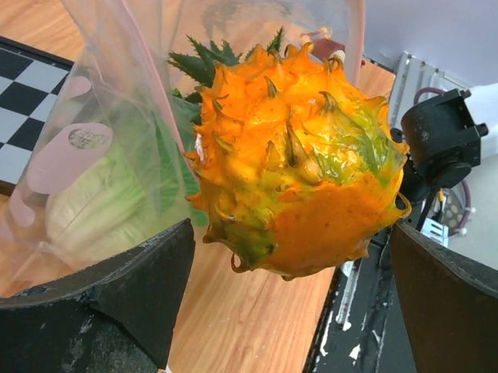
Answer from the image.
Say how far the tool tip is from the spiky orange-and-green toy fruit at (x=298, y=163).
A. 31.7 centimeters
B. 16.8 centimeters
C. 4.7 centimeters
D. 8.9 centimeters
C
